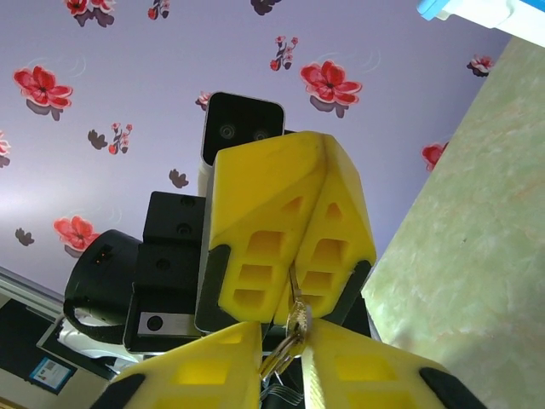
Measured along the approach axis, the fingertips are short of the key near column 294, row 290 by 0.8 cm.
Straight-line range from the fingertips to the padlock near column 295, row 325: 0.8 cm.
